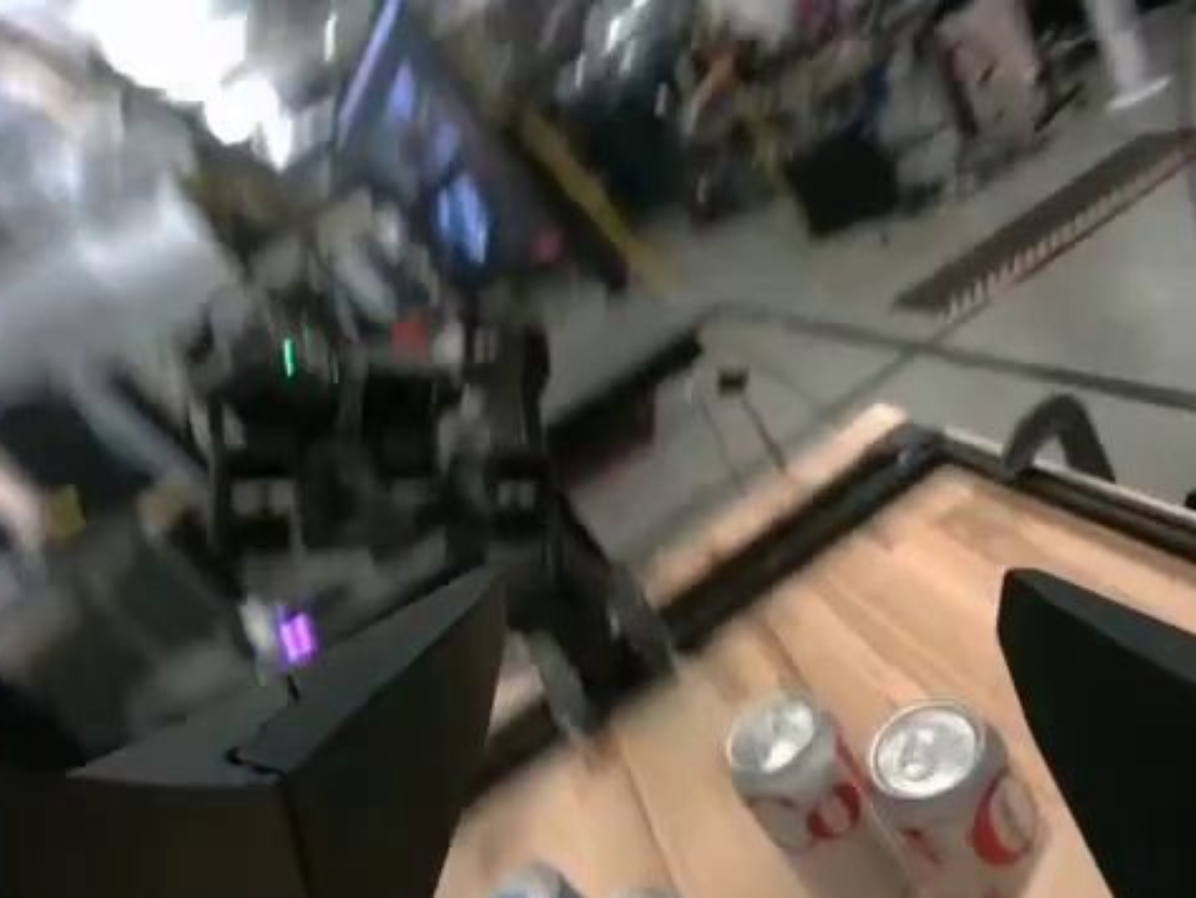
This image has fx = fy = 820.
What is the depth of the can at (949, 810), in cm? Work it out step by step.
Actual size ≈ 5.8 cm
Endpoints: (895, 839), (1016, 776)
Apparent size = sqrt((1016 - 895)^2 + (839 - 776)^2) = 136 px
Distance from the camera = focal length * actual size / apparent size = 820 * 5.8 / 136 = 35.0 cm
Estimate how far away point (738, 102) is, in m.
4.549
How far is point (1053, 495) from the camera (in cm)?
63.6
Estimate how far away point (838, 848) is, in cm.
40.8
